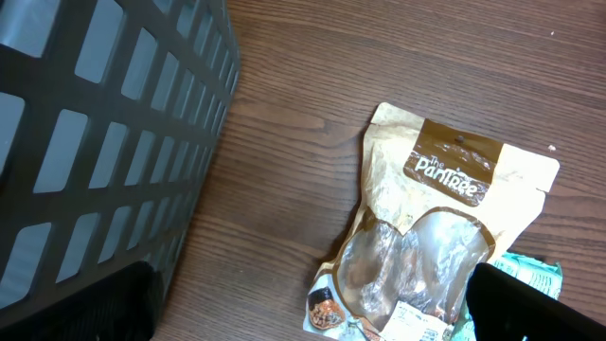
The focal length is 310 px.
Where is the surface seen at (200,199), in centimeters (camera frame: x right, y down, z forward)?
(-10.3, 2.8, 30.6)

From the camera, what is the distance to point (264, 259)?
0.302 meters

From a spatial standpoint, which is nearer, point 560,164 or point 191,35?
point 191,35

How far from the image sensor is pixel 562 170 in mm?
292

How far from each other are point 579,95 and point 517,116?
6.2cm

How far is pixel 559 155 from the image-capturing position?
293 mm

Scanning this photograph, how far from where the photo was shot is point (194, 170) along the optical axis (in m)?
0.259

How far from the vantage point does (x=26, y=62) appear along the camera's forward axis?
3.36 inches

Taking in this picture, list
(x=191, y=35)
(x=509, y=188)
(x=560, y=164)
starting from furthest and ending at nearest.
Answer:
1. (x=560, y=164)
2. (x=509, y=188)
3. (x=191, y=35)

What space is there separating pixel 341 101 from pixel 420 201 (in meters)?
0.120

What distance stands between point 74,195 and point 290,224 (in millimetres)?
201

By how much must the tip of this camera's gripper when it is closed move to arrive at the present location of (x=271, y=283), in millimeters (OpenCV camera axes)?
(-31, 76, 206)

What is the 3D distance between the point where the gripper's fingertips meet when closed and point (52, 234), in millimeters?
98

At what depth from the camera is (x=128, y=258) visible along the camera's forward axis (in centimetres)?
18.4

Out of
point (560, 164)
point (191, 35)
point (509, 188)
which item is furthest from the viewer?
point (560, 164)

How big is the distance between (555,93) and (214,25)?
0.317 metres

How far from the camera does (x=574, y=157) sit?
29.2cm

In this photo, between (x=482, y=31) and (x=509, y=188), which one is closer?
(x=509, y=188)

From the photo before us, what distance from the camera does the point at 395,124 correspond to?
28.8 centimetres

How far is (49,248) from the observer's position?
116 millimetres

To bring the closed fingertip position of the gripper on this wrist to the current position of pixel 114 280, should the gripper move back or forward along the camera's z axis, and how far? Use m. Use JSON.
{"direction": "back", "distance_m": 0.018}

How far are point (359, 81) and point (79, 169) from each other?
0.815ft

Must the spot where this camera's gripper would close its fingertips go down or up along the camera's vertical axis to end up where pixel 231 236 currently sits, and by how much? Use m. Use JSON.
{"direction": "down", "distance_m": 0.031}

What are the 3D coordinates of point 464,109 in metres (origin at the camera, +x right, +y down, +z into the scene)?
(0.156, -0.060, 0.298)

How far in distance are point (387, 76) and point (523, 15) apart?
145mm

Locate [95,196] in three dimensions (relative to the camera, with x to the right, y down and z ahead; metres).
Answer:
(-0.092, 0.011, 0.134)

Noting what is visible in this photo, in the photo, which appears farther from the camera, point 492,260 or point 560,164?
point 560,164
